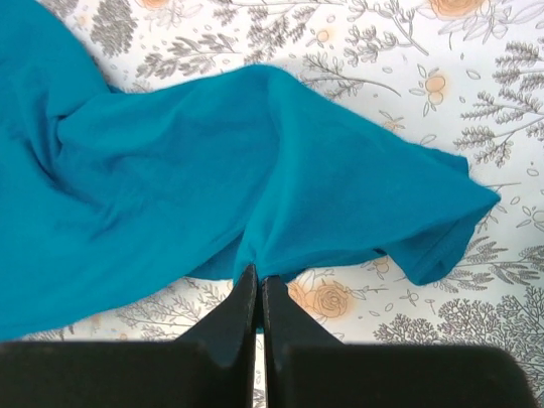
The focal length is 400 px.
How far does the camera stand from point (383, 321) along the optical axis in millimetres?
296

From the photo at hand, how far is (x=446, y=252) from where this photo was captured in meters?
0.268

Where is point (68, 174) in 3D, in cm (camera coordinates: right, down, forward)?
(-21.1, -3.0, 40.5)

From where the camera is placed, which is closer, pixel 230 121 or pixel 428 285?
pixel 428 285

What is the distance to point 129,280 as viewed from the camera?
368mm

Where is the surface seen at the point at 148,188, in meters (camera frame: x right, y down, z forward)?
(-0.114, -0.014, 0.365)

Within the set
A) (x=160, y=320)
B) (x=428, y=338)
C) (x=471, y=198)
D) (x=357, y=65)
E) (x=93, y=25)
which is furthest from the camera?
(x=93, y=25)

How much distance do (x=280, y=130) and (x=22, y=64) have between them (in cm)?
32.1

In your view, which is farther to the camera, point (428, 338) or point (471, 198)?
point (428, 338)

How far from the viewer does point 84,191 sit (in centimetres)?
39.9

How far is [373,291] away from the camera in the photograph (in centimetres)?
29.9

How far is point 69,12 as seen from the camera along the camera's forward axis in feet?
1.374

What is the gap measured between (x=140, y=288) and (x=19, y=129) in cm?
23.1

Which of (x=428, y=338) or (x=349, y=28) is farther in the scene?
(x=349, y=28)

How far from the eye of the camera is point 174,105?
342mm

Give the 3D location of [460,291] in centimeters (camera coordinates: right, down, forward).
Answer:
(13.2, 6.1, 27.6)

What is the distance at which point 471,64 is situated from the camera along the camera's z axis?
0.902 feet

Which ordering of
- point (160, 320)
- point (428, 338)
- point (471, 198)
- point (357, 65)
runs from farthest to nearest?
point (160, 320) > point (357, 65) > point (428, 338) > point (471, 198)

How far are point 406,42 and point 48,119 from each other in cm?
34.7

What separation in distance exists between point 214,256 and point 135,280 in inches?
3.30

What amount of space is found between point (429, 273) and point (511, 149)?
3.87 inches

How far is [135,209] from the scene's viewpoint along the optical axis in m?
0.375

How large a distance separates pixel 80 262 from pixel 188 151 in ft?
0.551
